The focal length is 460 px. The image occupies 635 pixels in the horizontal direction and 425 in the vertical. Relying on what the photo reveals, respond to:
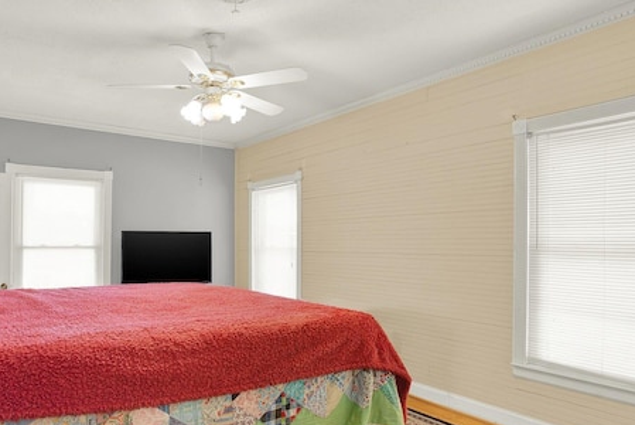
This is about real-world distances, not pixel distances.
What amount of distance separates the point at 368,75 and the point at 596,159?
1.78 m

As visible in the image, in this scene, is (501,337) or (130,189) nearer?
(501,337)

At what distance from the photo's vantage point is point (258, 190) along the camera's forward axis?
19.5ft

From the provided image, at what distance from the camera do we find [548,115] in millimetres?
3239

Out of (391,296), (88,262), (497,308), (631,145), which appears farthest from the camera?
(88,262)

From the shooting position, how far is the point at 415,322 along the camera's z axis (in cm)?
394

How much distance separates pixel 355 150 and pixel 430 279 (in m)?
1.51

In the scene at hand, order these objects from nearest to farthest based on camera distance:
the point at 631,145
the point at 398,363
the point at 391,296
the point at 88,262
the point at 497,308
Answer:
1. the point at 398,363
2. the point at 631,145
3. the point at 497,308
4. the point at 391,296
5. the point at 88,262

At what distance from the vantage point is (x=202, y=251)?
5666mm

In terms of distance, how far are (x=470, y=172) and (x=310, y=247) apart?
2028 millimetres

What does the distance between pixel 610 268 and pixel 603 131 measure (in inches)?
33.1

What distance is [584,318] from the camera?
3001 millimetres

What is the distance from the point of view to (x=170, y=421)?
4.50 feet

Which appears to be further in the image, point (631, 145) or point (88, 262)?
point (88, 262)

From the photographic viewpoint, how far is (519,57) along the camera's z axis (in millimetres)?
3442

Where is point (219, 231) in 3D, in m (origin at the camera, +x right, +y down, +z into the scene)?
(-1.34, 0.27, 6.17)

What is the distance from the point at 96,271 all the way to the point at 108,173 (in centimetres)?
114

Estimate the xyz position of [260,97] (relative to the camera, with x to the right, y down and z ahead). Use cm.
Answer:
(-54, -106, 433)

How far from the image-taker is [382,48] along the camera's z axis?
343cm

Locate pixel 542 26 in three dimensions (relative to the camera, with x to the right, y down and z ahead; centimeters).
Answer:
(143, -118, 317)

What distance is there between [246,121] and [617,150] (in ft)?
11.5

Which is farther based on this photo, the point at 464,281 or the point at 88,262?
the point at 88,262

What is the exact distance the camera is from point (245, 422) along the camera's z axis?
153 cm
